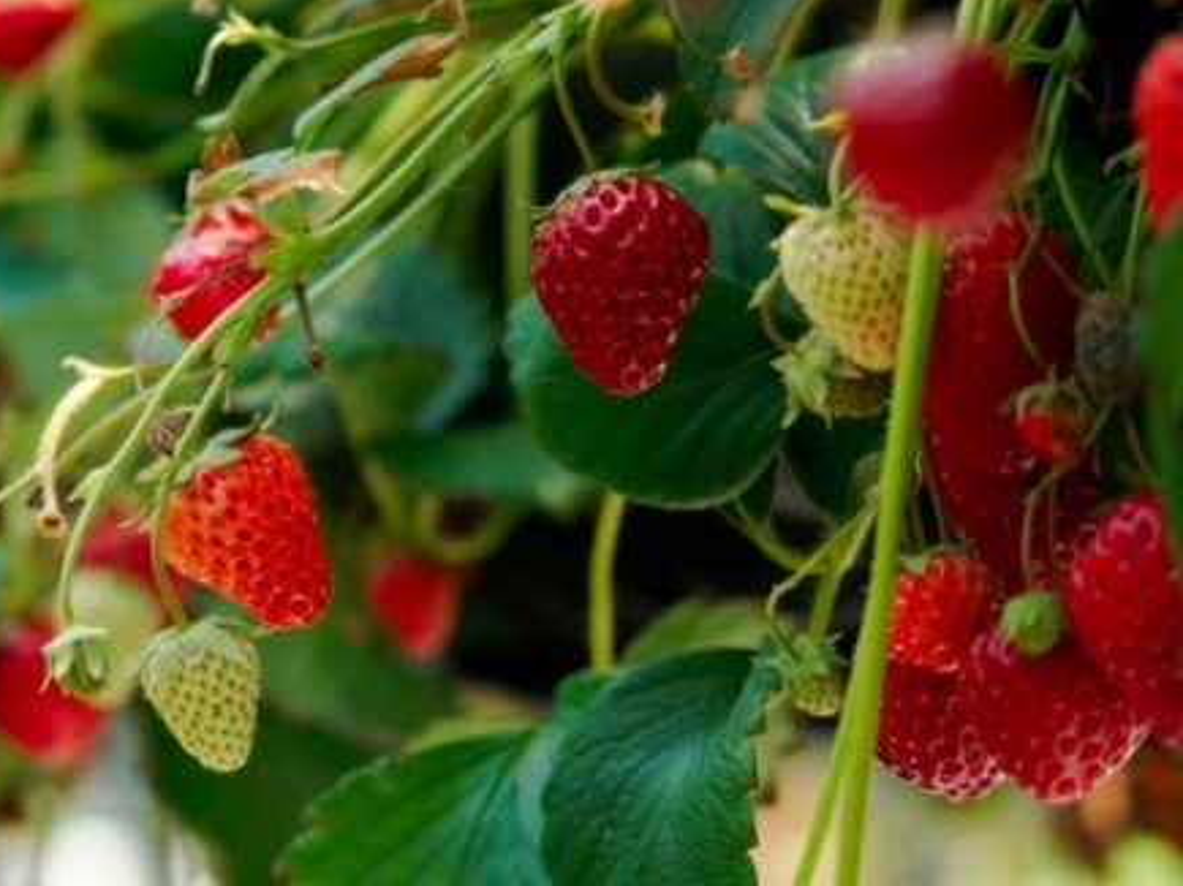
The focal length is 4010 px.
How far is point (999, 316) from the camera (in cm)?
56.8
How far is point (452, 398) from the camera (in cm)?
84.2
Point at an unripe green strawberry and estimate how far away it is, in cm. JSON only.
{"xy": [849, 278], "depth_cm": 56.2}
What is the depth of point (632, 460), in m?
0.644
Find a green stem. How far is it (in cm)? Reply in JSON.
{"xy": [605, 582], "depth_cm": 72.3}
